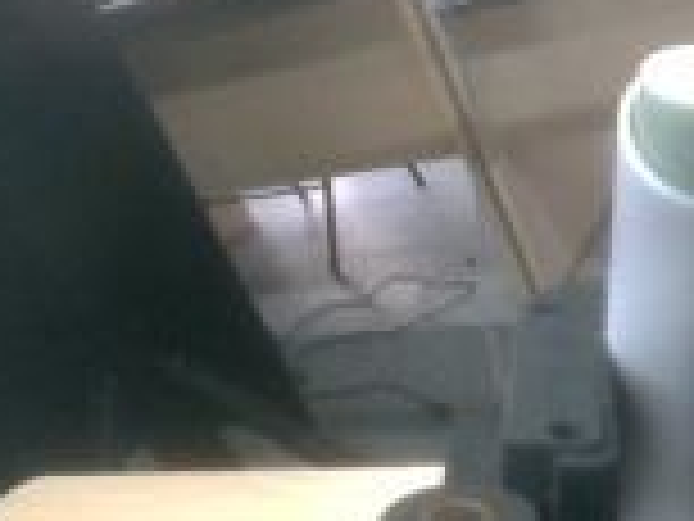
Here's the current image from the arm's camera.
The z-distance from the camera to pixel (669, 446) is 0.08 m.
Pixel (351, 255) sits 2.48 m from the camera.
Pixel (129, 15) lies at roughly 1.41 m from the camera.
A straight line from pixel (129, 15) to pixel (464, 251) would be 1.03 m long.
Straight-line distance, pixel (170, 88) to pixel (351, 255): 0.65 m.
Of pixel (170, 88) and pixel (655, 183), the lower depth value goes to pixel (655, 183).
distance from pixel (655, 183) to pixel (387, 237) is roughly 2.40 m
